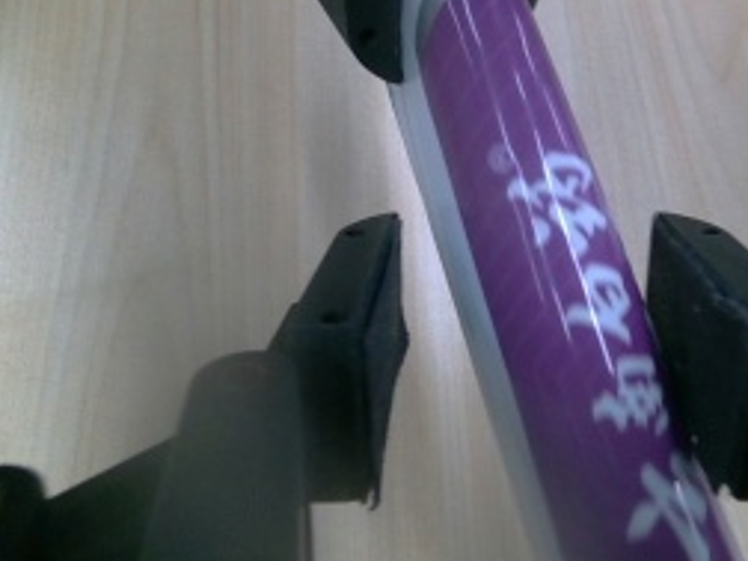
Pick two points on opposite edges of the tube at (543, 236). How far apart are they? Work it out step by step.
Real size ≈ 2.3 cm
Edges: (450, 271), (606, 213)
Size in the image = √((606 − 450)² + (271 − 213)²) = 166 px
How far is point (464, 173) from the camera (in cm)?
8.7
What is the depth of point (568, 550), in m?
0.080
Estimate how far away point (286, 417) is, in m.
0.061
